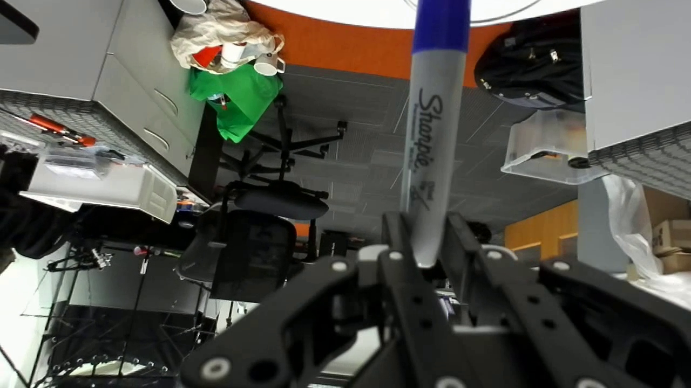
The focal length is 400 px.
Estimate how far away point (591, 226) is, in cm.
252.4
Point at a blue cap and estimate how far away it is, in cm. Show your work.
Pixel: (442, 20)
Opposite edges: (415, 26), (469, 26)
Apparent span = 469 − 415 = 54 px
True span ≈ 1.9 cm
Depth = focal length × true span ÷ apparent span = 400 × 1.9 ÷ 54 = 14.1 cm
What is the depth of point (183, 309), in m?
4.36
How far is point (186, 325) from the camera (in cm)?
438.0
